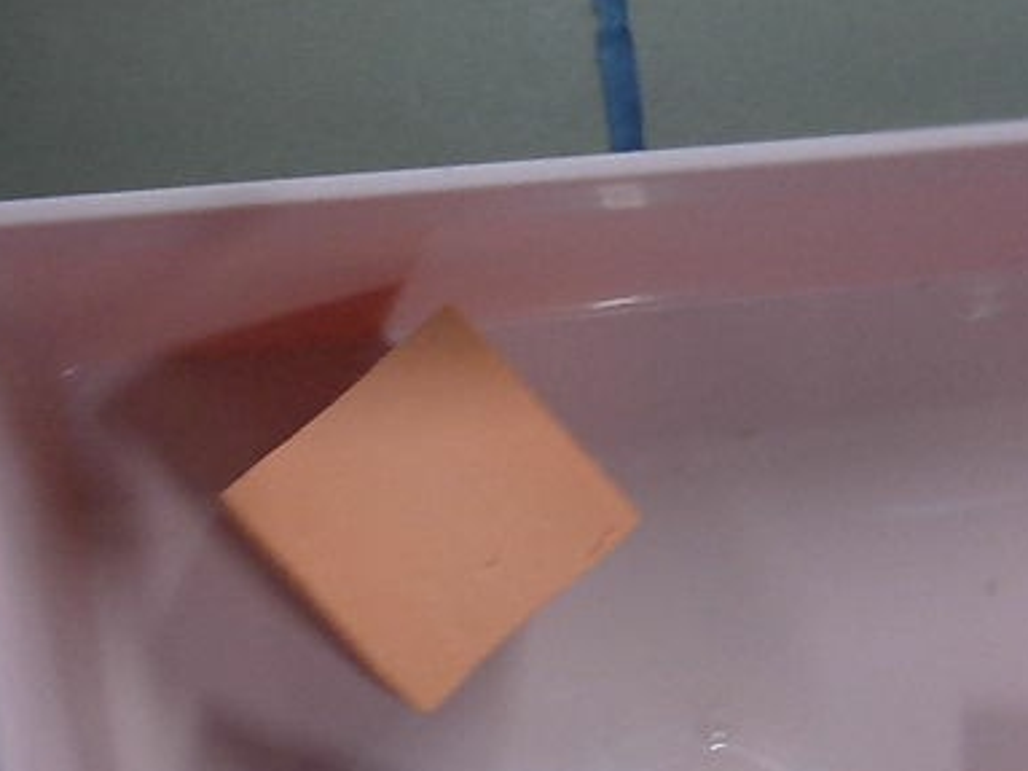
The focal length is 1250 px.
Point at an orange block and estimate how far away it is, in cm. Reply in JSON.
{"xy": [430, 506], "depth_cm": 26.2}
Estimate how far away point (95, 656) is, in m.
0.302
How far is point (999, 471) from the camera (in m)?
0.339
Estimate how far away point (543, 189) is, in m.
0.231
